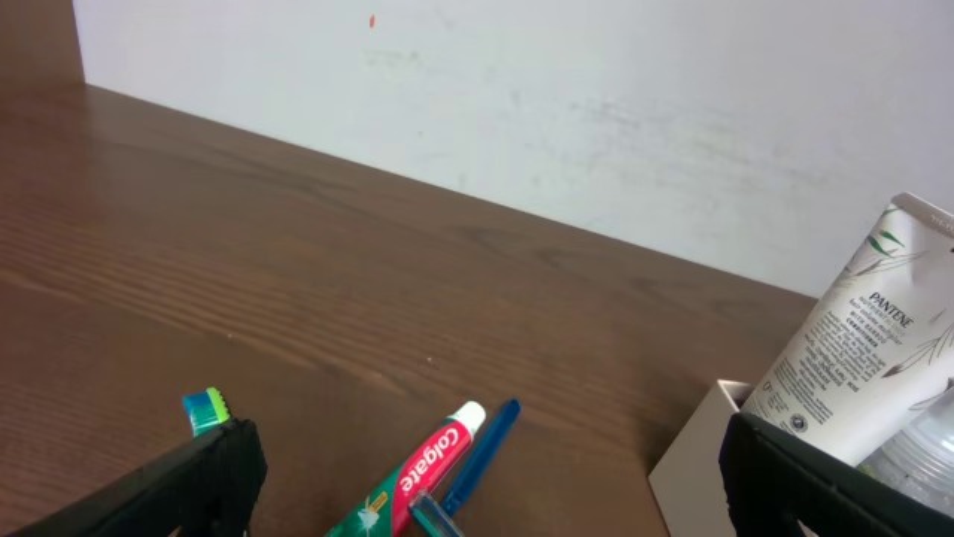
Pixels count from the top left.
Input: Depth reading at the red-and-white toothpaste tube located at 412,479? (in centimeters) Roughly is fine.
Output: Roughly 25cm
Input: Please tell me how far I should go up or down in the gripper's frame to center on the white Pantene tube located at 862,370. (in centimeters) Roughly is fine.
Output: 5cm down
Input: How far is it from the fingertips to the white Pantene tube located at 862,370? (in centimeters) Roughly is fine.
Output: Roughly 19cm
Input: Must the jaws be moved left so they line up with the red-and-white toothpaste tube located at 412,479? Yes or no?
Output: Yes
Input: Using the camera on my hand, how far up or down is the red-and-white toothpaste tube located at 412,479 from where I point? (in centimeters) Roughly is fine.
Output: 14cm down
